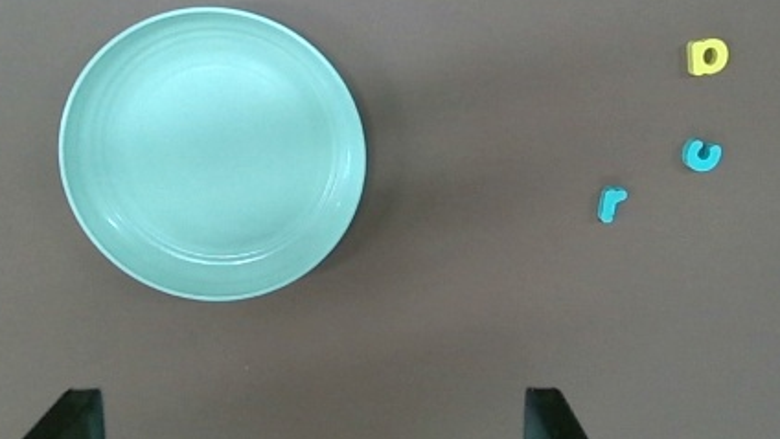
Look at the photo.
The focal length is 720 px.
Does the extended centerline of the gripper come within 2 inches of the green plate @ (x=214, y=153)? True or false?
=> false
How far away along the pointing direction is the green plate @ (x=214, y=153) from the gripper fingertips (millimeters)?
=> 321 millimeters
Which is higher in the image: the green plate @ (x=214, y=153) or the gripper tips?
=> the green plate @ (x=214, y=153)
